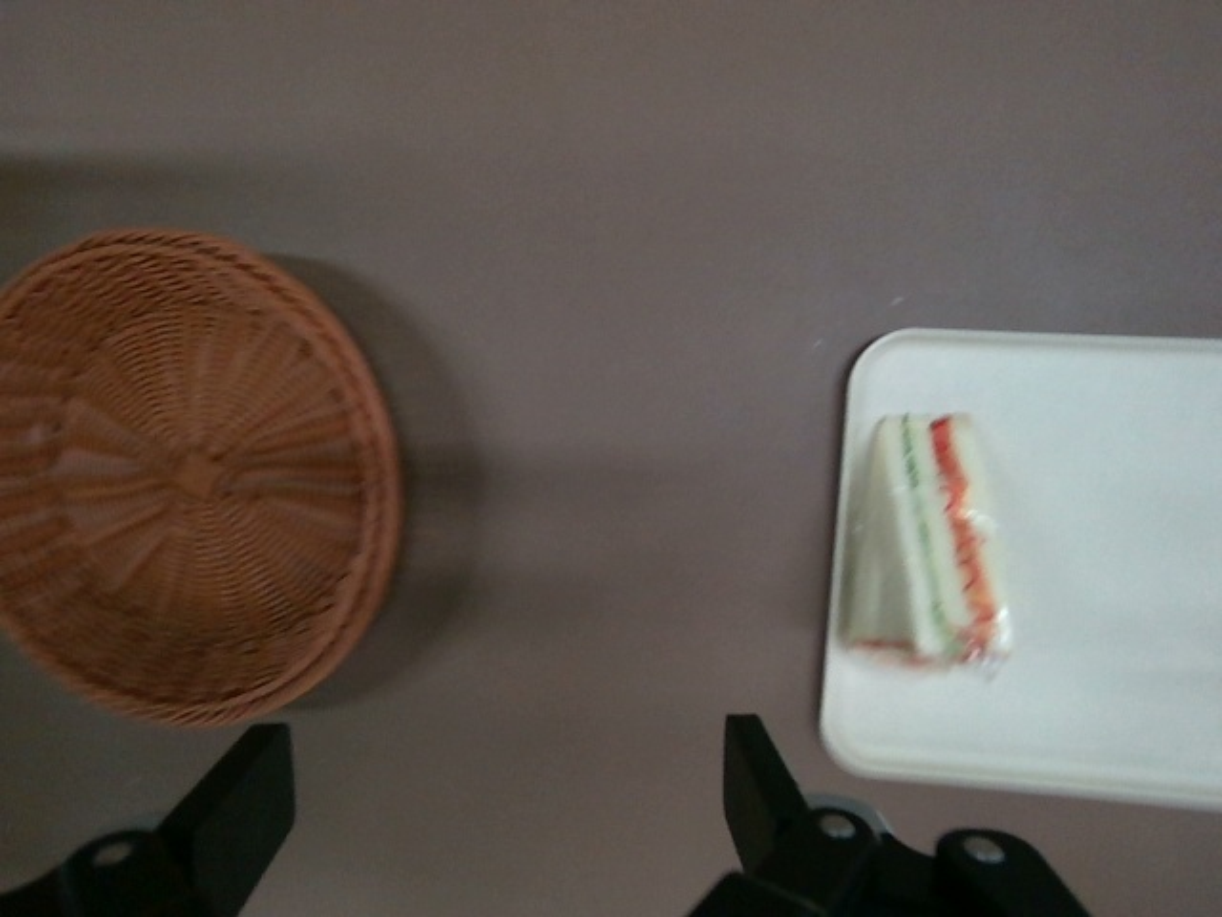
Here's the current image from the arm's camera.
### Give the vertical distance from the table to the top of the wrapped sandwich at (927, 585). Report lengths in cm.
10.6

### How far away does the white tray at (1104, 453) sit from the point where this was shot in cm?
41.7

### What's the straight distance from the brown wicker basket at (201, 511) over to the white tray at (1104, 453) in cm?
54.5

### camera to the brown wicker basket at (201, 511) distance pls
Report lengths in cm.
47.0

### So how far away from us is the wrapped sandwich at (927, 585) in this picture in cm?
35.3

